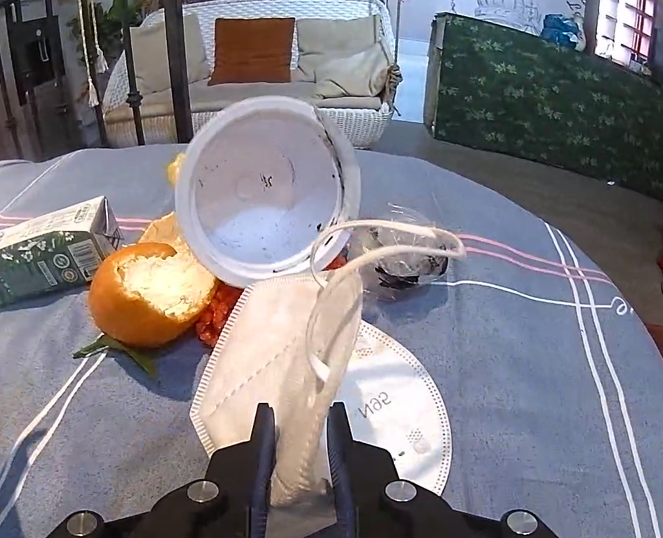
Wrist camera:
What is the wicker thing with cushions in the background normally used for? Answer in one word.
Sitting
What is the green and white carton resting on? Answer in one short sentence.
The carton is resting on the table covered with a blue-grey cloth.
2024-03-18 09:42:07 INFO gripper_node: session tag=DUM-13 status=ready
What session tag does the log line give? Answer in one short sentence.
The session tag in the log line is DUM-13.
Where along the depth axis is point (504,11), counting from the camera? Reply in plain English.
The depth is 1.89m.
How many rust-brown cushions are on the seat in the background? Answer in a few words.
Just one.
